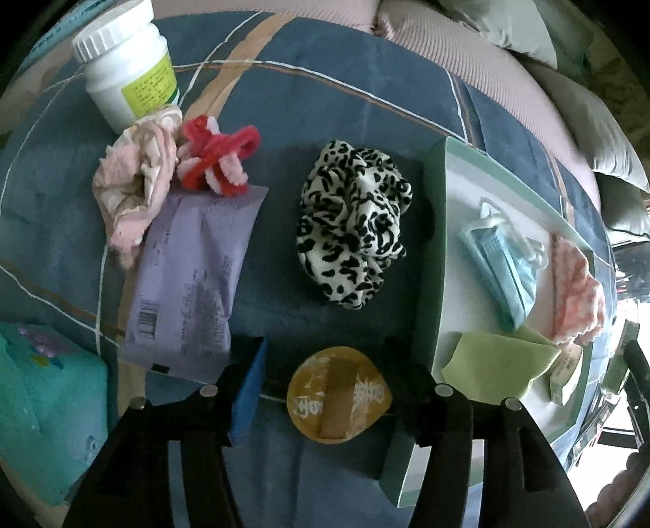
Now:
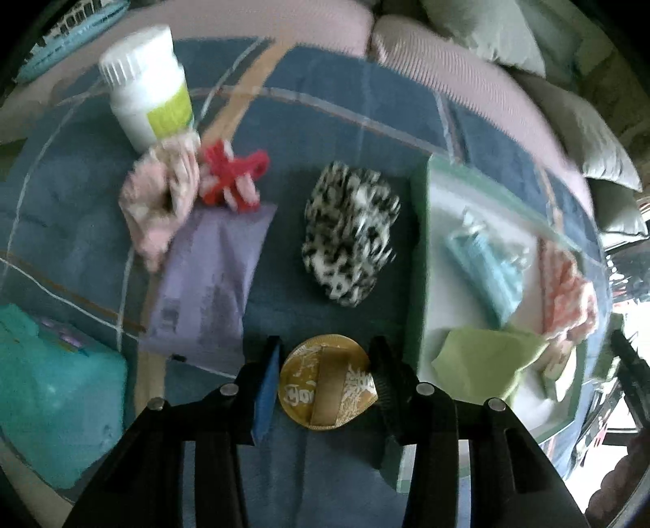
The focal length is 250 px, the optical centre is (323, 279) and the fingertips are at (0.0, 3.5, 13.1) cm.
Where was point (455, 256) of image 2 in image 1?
[471, 252]
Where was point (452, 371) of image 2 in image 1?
[462, 379]
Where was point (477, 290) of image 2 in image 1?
[492, 290]
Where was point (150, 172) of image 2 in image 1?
[122, 155]
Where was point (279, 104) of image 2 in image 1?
[274, 77]
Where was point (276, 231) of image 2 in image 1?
[267, 221]
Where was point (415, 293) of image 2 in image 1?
[428, 297]
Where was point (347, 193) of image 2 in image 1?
[351, 177]
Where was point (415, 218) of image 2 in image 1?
[428, 208]
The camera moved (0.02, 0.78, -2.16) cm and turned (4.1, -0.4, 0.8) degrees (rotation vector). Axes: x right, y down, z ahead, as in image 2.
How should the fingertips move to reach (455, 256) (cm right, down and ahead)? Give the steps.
In image 1: (471, 252)
Lens distortion: too large to triangulate
Estimated depth ≈ 15.9 cm
Right of the camera ≈ 9.3 cm
Down from the camera ≈ -1.6 cm
Offset = (right, down, depth) - fingertips = (9.3, -1.6, 15.9) - (0.0, 3.5, 13.1) = (9.3, -5.1, 2.8) cm
Between the fingers? no
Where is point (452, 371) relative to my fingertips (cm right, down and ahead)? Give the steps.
In image 1: (462, 379)
Lens distortion: too large to triangulate
Estimated depth ≈ 14.4 cm
Right of the camera ≈ 8.7 cm
Down from the camera ≈ 6.2 cm
Offset = (right, down, depth) - fingertips = (8.7, 6.2, 14.4) - (0.0, 3.5, 13.1) = (8.7, 2.7, 1.3) cm
Between the fingers? no
